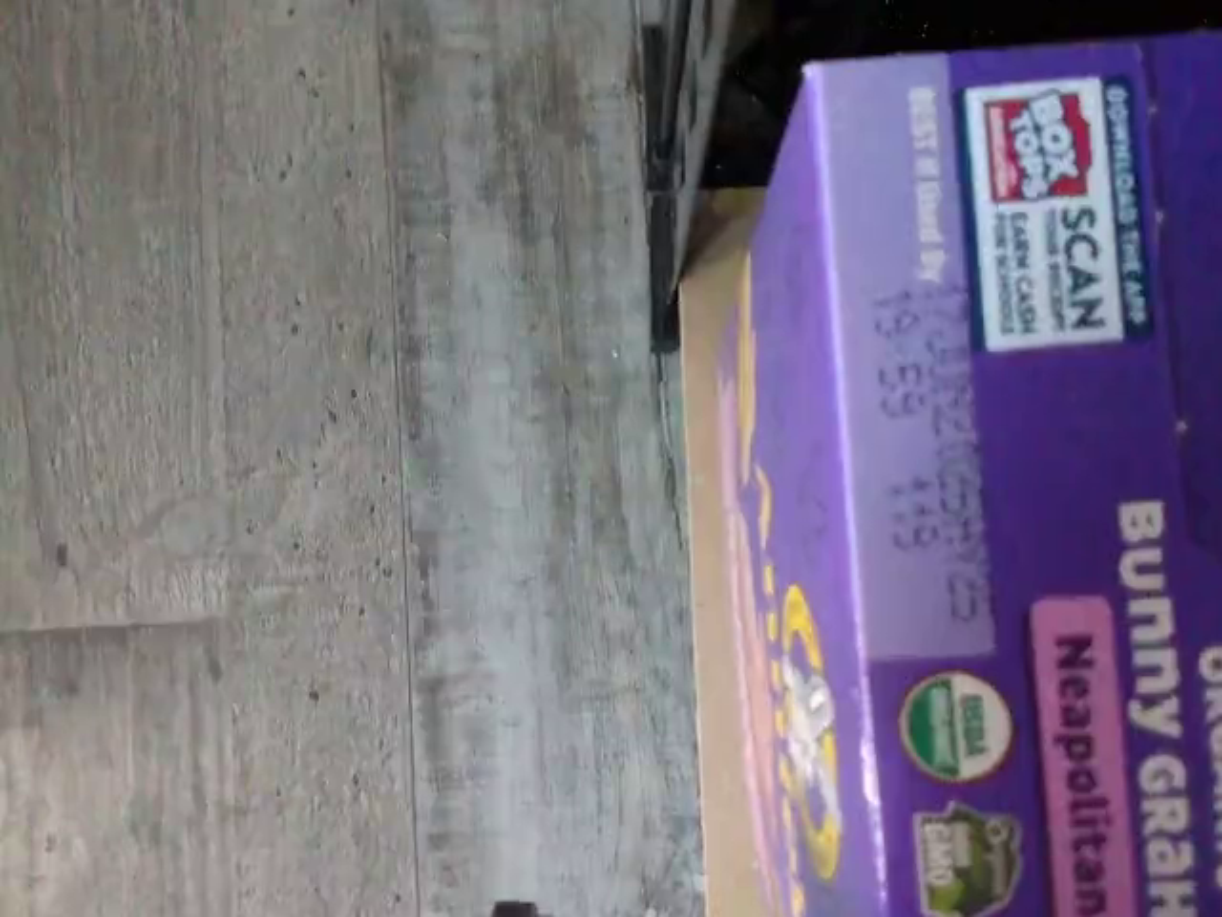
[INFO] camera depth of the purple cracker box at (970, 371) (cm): 10.7
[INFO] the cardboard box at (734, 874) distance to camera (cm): 30.6
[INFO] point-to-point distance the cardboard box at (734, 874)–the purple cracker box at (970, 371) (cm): 23.0
